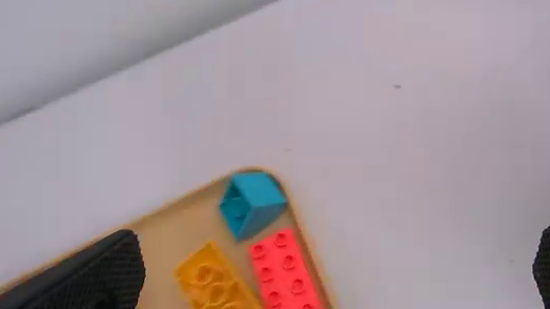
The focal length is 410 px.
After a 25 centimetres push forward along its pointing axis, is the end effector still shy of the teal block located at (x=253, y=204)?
no

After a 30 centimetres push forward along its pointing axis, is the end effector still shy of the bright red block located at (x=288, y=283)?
no

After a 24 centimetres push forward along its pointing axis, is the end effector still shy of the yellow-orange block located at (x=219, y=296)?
no

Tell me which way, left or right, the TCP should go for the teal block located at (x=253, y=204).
Relative to my fingers, the teal block located at (x=253, y=204) is on my left.

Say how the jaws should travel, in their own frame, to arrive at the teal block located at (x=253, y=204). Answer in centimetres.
The fingertips will meet the teal block located at (x=253, y=204) after a gripper-frame move of 5.6 centimetres left, 10.7 centimetres down and 14.3 centimetres forward.

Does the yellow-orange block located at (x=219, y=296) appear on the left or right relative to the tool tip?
To center on the yellow-orange block located at (x=219, y=296), the arm must translate left.

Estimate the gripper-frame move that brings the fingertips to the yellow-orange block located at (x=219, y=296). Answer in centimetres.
In the end effector's own frame, reaching the yellow-orange block located at (x=219, y=296) takes a move of 7.2 centimetres left, 14.2 centimetres down and 9.9 centimetres forward.

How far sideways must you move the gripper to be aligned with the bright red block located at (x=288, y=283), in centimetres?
In the left-right direction, the bright red block located at (x=288, y=283) is displaced from the claw by 3.1 centimetres left.

